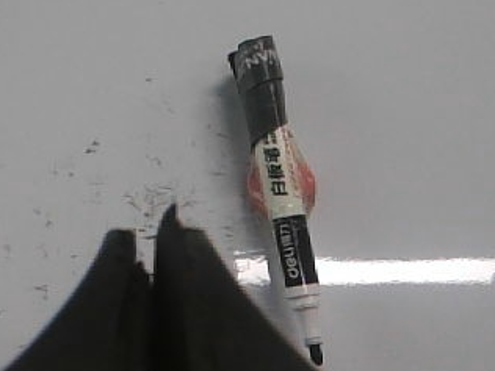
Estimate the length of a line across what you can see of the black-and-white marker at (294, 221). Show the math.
Actual size ≈ 13.0 cm
Endpoints: (252, 40), (322, 340)
Size in the image = √((322 - 252)² + (340 - 40)²) = 308 px
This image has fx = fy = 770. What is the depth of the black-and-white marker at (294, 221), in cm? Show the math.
Depth = focal length · actual size / size in the image = 770 · 13.0 / 308 = 32.5 cm
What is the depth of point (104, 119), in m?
0.356
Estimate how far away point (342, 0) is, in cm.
36.5
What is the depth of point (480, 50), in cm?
35.6
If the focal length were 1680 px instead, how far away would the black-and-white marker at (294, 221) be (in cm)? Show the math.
Depth = focal length · actual size / size in the image = 1680 · 13.0 / 308 = 70.9 cm
